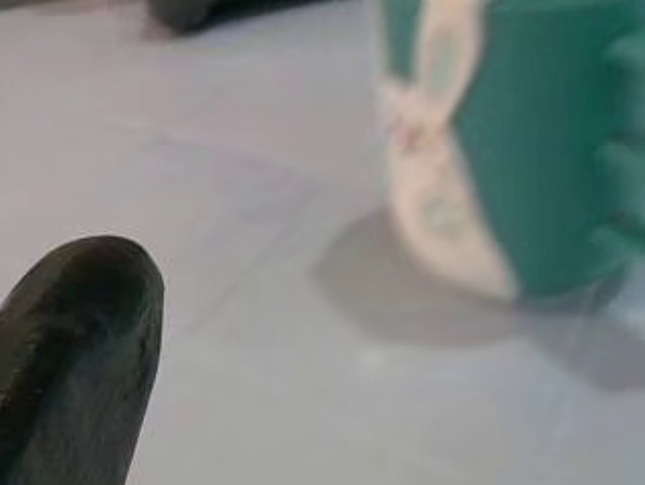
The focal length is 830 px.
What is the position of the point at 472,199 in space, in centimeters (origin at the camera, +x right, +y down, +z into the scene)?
(3.9, -1.1, 21.4)

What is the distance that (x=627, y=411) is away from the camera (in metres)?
0.20

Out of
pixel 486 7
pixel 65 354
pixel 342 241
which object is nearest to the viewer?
pixel 65 354

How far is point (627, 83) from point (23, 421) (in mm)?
159

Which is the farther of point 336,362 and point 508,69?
point 336,362

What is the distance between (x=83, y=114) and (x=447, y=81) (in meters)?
0.26

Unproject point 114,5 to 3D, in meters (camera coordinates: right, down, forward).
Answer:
(-0.143, -0.164, 0.574)

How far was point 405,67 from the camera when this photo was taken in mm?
210

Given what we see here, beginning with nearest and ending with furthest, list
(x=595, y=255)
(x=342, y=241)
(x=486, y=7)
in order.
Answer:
1. (x=486, y=7)
2. (x=595, y=255)
3. (x=342, y=241)

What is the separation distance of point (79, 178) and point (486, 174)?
200 mm

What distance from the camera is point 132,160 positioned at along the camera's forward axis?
0.36m

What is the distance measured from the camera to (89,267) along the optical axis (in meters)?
0.09

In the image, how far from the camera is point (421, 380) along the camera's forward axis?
215mm

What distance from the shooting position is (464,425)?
200 mm

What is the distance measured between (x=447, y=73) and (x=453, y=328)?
73 mm

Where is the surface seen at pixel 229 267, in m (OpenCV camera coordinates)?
(-0.030, 0.008, 0.274)

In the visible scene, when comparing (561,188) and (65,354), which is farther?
(561,188)

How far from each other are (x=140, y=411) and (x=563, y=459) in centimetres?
12.1

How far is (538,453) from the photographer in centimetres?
18.9

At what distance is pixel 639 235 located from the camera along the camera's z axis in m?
0.20

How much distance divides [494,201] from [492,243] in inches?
0.56

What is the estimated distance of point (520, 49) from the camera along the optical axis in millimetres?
185

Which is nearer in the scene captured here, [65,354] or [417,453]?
[65,354]
